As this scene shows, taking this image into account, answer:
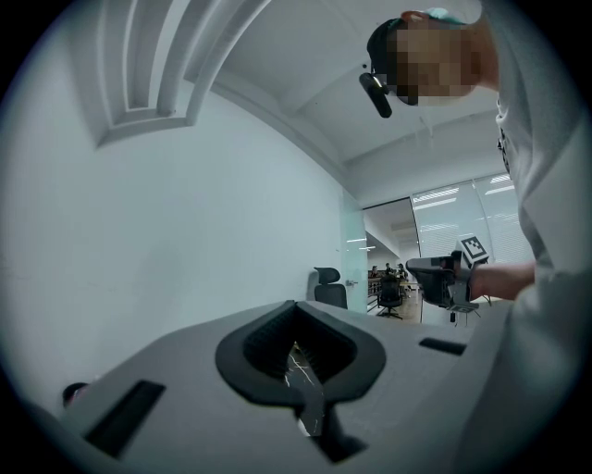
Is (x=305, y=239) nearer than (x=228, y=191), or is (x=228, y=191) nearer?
(x=228, y=191)

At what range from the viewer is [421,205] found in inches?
71.51

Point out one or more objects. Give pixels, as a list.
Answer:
- marble table (303,372)

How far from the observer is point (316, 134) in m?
2.14

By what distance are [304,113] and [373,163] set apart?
5.597ft

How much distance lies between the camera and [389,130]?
192.3cm

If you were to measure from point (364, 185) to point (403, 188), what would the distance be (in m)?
0.78

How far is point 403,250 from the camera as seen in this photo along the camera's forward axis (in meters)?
3.58

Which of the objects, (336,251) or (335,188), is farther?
(335,188)

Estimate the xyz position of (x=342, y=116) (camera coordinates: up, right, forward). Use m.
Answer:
(1.989, 0.785, 1.837)

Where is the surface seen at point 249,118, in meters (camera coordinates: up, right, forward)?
(1.143, -0.448, 1.082)

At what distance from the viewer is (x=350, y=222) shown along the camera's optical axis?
6.926ft

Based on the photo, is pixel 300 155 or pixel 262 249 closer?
pixel 262 249

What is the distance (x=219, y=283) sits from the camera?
0.76 m

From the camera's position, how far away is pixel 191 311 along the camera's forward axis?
0.61 metres

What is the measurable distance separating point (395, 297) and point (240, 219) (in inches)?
150.50

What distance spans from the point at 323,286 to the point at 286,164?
1243mm

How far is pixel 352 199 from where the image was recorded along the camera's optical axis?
2365 millimetres
